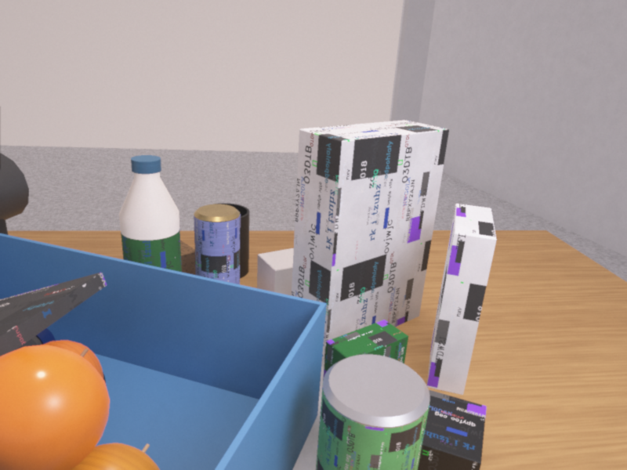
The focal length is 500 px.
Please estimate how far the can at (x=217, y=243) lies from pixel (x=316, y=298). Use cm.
~13 centimetres
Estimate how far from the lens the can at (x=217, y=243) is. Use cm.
~56 centimetres
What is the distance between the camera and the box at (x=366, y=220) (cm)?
~51 centimetres
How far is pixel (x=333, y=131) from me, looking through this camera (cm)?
~50 centimetres
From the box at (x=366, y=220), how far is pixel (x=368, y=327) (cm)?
~11 centimetres
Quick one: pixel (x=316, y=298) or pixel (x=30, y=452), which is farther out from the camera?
pixel (x=316, y=298)
